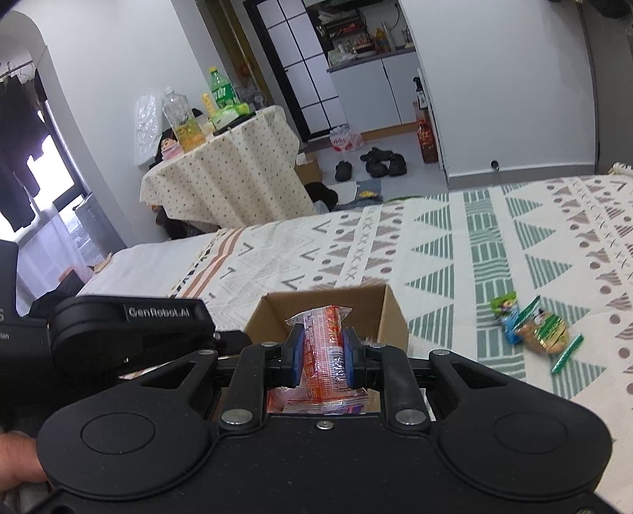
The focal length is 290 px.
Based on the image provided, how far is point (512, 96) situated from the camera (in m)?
1.02

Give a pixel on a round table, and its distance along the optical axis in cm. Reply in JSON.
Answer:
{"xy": [229, 178], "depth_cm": 83.0}

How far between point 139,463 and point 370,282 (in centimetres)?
41.8

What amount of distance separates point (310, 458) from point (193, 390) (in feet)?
0.12

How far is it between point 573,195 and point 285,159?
805 millimetres

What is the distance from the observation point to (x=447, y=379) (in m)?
0.07

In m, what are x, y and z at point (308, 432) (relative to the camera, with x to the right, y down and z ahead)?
(-0.003, 0.035, 0.052)

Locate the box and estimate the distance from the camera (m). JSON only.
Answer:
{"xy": [393, 316], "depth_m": 0.265}

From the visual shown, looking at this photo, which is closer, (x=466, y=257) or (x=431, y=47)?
(x=466, y=257)

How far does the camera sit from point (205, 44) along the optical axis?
4.441ft

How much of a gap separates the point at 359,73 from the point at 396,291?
7.969 ft

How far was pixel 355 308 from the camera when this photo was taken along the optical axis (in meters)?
0.30

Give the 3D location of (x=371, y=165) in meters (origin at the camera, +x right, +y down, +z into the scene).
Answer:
(0.304, -0.610, 1.827)

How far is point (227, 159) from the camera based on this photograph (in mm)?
799

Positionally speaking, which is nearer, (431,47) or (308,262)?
(308,262)

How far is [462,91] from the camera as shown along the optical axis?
1.11 meters

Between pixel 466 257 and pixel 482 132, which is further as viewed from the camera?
pixel 482 132

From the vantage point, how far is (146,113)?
54.35 inches

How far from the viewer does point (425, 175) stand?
163.4cm

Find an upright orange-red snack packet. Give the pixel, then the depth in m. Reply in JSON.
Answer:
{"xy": [323, 339], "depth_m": 0.124}
